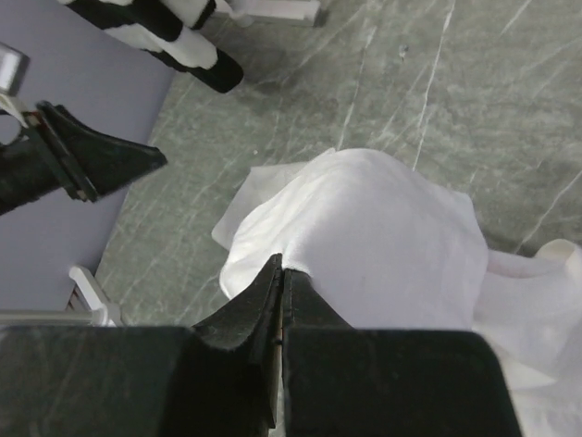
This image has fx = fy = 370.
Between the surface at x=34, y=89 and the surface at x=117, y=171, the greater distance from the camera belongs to the surface at x=34, y=89.
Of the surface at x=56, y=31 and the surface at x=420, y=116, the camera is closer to the surface at x=420, y=116.
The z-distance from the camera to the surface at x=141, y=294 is 0.681 meters.
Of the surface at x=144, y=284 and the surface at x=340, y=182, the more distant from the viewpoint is the surface at x=144, y=284.
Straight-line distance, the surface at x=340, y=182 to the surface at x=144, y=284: 0.594 meters.
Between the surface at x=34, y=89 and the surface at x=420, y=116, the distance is 0.661 meters.
